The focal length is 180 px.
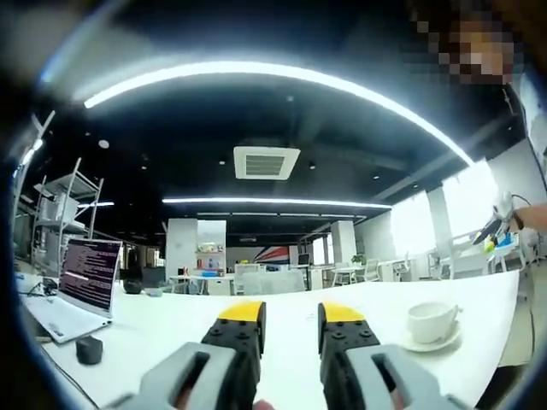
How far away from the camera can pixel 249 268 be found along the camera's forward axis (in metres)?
3.180

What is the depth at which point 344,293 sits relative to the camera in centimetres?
95.3

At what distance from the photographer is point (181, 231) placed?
5.090 metres

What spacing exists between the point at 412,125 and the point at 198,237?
5.094 meters

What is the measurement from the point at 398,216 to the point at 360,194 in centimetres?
196.5

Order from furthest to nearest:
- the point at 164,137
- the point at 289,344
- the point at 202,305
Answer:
the point at 164,137
the point at 202,305
the point at 289,344

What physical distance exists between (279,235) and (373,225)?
348.2 cm

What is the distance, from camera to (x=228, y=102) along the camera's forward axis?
1.755 meters

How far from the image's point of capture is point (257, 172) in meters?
3.040

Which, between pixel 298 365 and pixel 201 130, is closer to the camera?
pixel 298 365

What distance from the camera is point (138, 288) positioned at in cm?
79.6

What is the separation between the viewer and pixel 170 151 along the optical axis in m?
2.330

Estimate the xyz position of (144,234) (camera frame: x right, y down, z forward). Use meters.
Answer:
(-4.459, 0.441, 4.401)

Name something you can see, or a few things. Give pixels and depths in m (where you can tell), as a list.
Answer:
- white cup [430,321]
- white table [171,329]: 0.378 m
- open laptop [79,282]
- white saucer [431,345]
- dark mouse [88,348]

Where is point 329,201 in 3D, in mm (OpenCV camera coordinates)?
(1171, -513, 4717)

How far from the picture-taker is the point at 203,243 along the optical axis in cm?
413.8

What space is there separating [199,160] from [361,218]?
588.2 centimetres

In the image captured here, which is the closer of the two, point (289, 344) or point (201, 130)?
point (289, 344)
